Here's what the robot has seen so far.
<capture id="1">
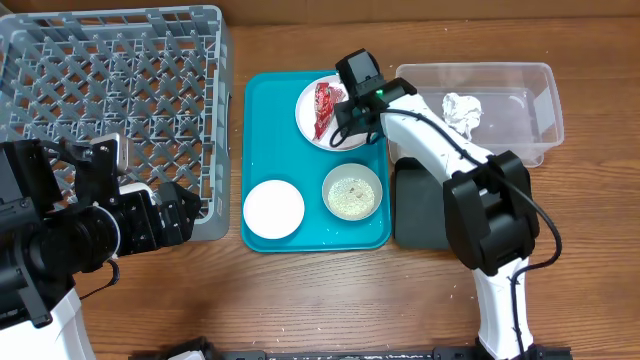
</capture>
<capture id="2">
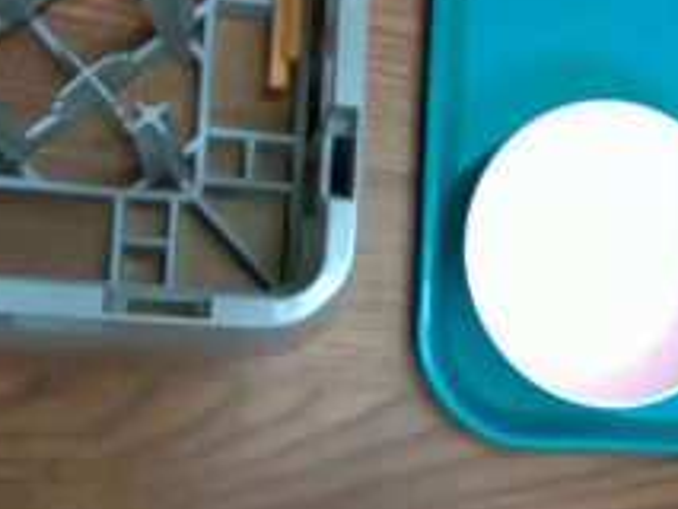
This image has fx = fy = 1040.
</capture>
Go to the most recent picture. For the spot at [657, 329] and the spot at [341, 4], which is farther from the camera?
the spot at [657, 329]
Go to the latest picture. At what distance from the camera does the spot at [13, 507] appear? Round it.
about 16 inches
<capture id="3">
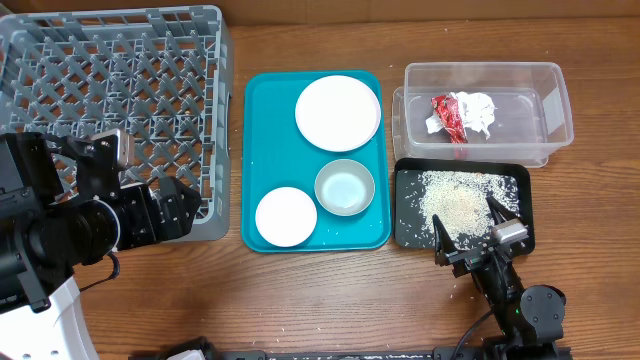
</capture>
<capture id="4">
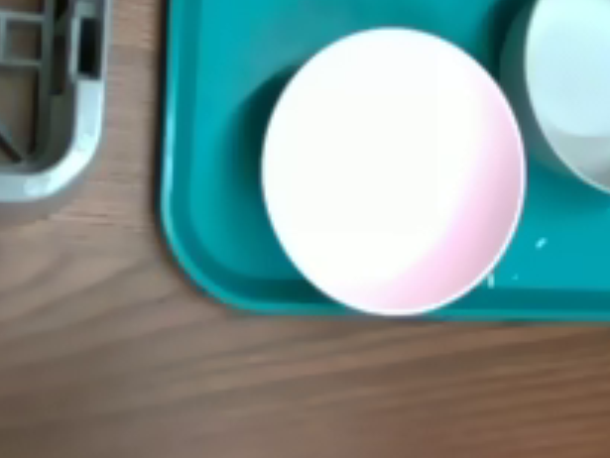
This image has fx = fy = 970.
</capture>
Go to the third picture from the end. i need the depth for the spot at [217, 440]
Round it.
about 17 inches
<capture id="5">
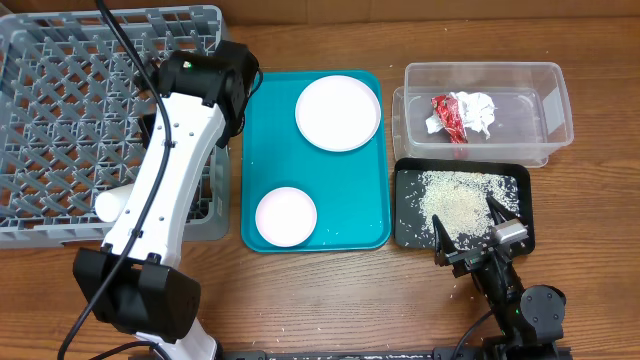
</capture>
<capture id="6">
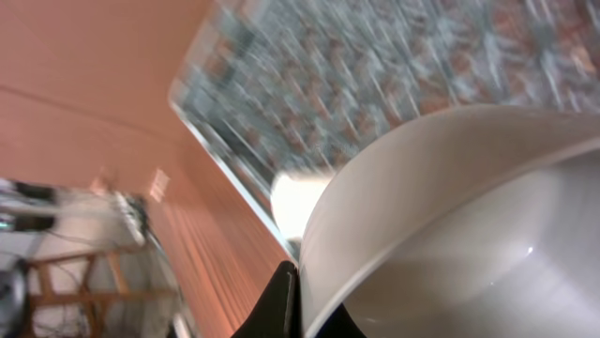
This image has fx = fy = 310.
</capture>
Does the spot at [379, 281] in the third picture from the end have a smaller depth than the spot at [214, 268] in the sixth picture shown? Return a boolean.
true
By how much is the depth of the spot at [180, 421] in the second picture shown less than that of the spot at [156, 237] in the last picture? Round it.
8 inches
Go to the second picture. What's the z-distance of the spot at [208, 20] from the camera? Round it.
about 17 inches
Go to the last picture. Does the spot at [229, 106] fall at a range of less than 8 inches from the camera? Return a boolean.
false
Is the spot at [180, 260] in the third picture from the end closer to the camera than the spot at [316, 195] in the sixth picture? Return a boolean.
false
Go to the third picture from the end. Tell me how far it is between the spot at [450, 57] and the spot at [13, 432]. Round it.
about 10 inches
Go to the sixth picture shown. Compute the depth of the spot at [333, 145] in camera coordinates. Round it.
about 15 inches
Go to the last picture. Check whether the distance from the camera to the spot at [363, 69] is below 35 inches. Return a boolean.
true
